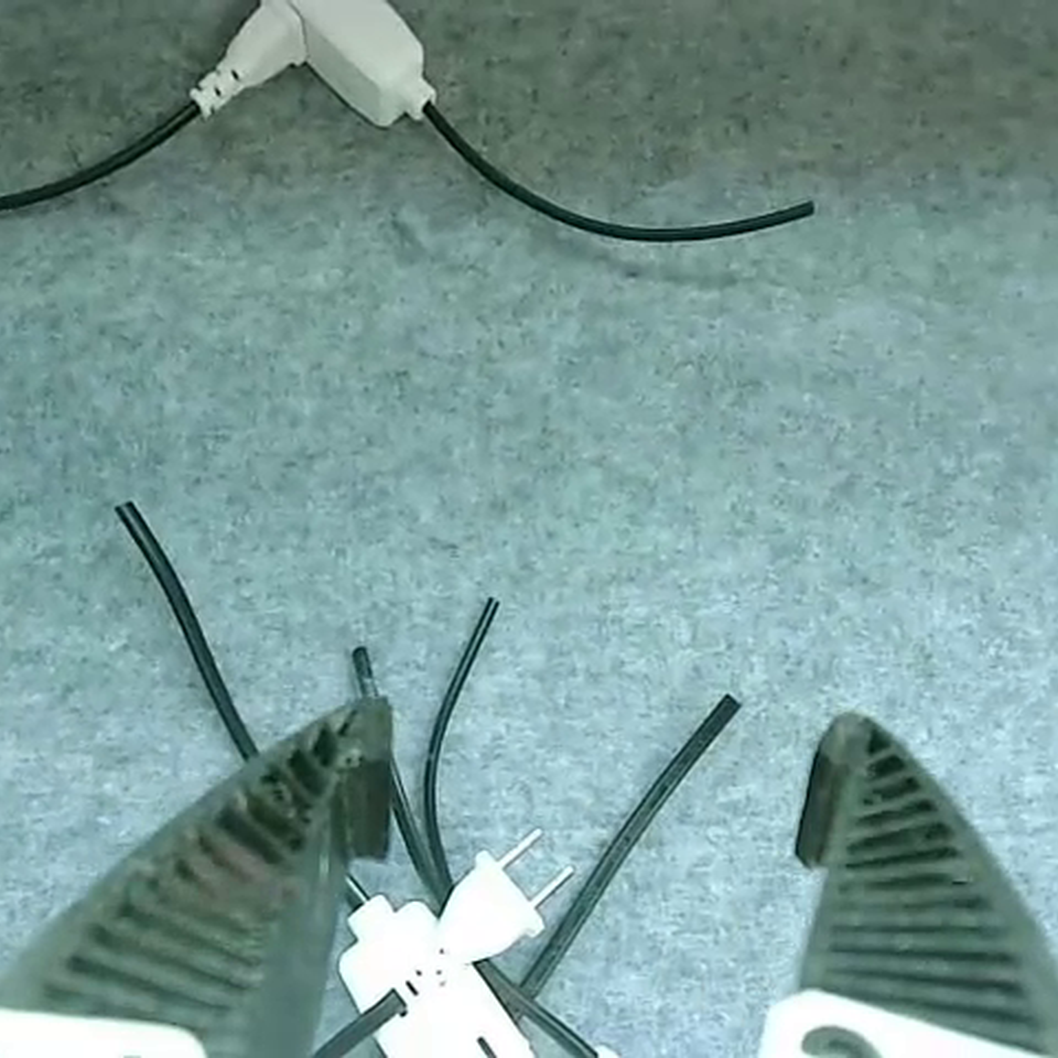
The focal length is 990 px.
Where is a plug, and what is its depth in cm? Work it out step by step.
Position in the image: (488, 915)
Endpoints: (469, 875), (543, 927)
Size in the image = √((543 - 469)² + (927 - 875)²) = 90 px
Actual size ≈ 2.3 cm
Depth = focal length × actual size / size in the image = 990 × 2.3 / 90 = 25.3 cm
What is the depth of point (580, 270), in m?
0.315
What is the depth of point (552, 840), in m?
0.286
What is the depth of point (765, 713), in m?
0.297
